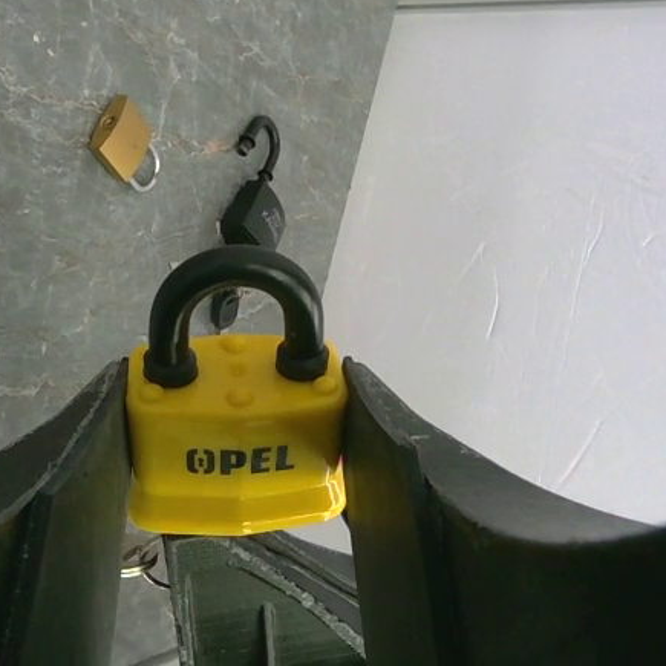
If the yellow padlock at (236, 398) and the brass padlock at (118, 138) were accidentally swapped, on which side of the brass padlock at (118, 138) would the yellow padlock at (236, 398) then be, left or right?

left

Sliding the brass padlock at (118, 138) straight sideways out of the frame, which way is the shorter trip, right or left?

left

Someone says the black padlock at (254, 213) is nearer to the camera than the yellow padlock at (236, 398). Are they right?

no

